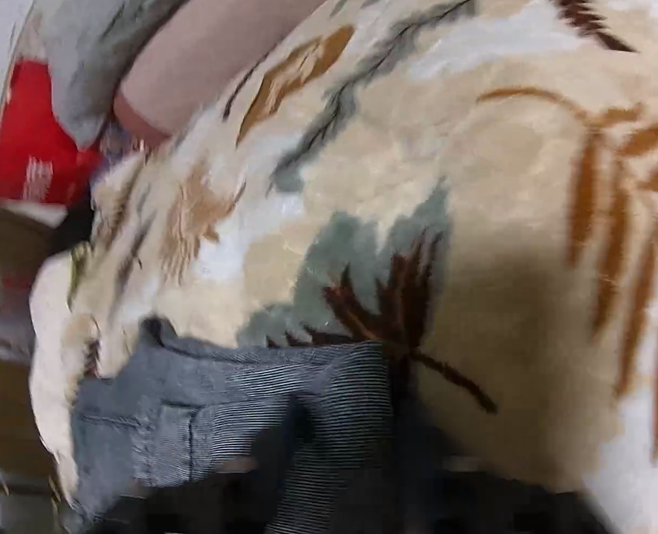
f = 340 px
Tell me the distance from the viewpoint to the pants at (x=251, y=409). (Unit: mm) No need to be exact. Return JSON. Answer: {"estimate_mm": 134}
Report the depth value at the surface at (x=434, y=238). (Unit: mm) No need to be exact. Return JSON. Answer: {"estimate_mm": 122}
please estimate depth for the surface at (x=309, y=434)
(Unit: mm) No need to be exact. Return JSON. Answer: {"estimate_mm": 108}
Let me know the depth of the surface at (x=441, y=390). (Unit: mm) No need to be exact. Return JSON. Answer: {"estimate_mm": 100}
is the camera less than 50 millimetres away from the surface at (x=514, y=59)
Return JSON. Answer: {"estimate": false}
what is distance of the surface at (x=370, y=504) to the camera
(Unit: mm) No need to be exact. Return JSON. Answer: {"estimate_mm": 87}
Can you tell how far the surface at (x=486, y=157) is from the camera, in mm? No need to be exact. Return JSON. Answer: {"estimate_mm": 104}
What is the depth value of the surface at (x=482, y=151), in mm? No need to be exact. Return JSON. Answer: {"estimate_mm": 106}
